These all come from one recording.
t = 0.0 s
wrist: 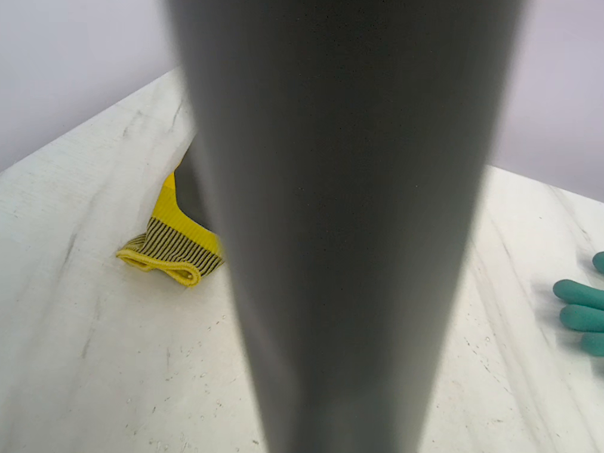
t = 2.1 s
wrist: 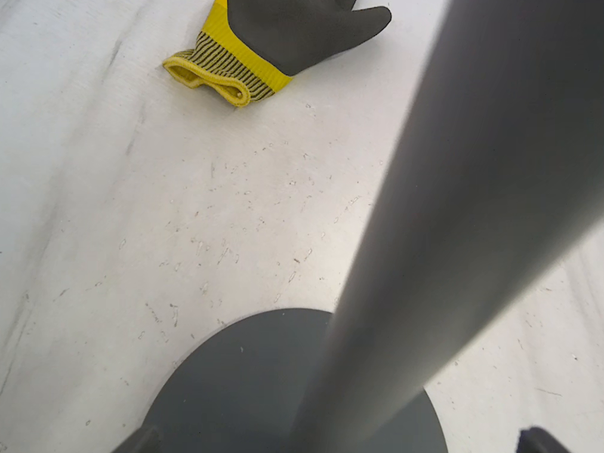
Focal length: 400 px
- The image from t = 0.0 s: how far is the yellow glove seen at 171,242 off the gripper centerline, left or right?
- left 135 mm
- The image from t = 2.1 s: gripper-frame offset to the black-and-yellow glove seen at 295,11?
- left 39 mm, up 83 mm, forward 294 mm
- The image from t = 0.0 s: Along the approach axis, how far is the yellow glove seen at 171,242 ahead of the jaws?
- 211 mm
